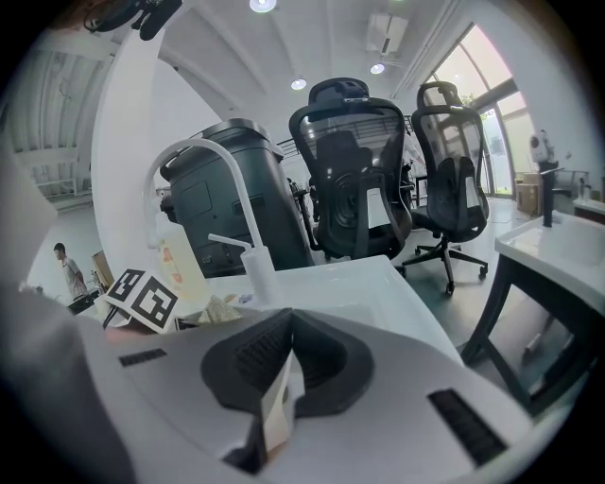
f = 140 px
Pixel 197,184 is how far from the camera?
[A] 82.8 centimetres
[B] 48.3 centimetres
B

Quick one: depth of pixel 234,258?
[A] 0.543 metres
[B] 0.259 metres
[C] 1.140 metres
A

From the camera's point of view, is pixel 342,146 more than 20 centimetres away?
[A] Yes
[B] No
A

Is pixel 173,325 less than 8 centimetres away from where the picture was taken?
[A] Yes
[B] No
B

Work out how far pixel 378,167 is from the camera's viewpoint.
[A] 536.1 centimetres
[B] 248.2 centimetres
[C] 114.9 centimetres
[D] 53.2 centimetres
D

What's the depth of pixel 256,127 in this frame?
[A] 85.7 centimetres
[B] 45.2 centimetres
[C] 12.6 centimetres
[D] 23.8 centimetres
B

